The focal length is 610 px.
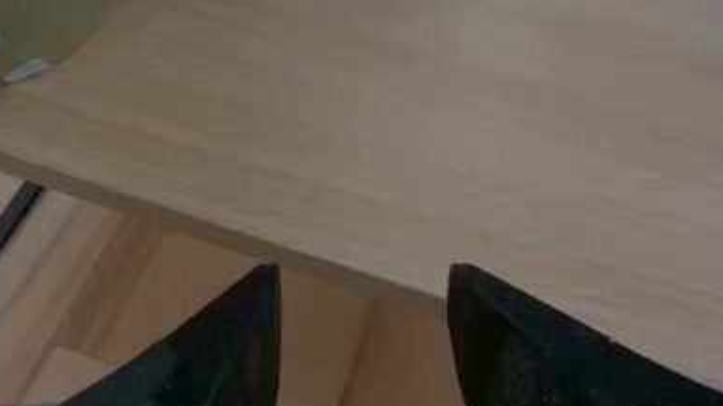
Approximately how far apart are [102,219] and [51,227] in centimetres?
2.6

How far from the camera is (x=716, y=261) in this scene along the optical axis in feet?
0.63

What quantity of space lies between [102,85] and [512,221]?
0.14m

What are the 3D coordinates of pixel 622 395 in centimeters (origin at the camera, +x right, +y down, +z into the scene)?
(2.6, 2.0, 6.4)

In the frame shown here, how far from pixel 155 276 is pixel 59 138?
14.3cm

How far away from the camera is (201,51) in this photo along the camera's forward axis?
206 millimetres

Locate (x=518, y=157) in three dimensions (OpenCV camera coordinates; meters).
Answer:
(0.051, -0.015, 0.203)

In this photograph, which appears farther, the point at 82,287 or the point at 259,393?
the point at 82,287

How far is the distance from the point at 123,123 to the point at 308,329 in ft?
0.52

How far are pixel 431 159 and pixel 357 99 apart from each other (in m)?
0.03

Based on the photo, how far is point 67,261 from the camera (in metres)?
0.30

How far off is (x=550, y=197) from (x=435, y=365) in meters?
0.14

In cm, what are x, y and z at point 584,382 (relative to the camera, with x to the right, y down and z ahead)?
(2.4, 1.9, 6.7)

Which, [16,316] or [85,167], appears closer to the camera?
[85,167]

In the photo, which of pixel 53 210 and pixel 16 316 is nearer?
pixel 16 316

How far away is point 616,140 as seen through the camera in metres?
0.21

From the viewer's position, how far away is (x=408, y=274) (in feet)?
0.56

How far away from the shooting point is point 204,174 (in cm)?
17.9

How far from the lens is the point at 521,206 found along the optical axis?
0.628ft

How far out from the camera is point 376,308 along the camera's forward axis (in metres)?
0.32

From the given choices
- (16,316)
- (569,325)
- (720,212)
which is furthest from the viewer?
(16,316)

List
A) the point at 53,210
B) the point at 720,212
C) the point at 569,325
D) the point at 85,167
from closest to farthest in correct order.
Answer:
1. the point at 569,325
2. the point at 85,167
3. the point at 720,212
4. the point at 53,210

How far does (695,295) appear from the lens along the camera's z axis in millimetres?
183
